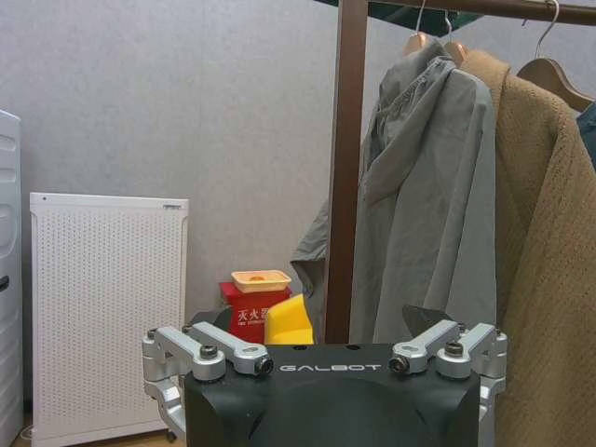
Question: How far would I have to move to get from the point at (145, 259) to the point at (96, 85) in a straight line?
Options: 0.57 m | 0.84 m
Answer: 0.84 m

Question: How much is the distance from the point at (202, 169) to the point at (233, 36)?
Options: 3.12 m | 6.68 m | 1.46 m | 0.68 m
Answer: 0.68 m

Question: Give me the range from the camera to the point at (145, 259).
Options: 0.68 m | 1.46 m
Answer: 1.46 m

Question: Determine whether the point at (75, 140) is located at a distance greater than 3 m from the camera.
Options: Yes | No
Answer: No

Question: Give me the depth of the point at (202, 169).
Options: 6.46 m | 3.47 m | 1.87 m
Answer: 1.87 m

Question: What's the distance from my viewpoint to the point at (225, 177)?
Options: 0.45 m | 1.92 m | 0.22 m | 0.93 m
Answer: 1.92 m

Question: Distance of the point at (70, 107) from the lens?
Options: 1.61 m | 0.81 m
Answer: 1.61 m

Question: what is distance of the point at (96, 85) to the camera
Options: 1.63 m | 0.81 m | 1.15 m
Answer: 1.63 m

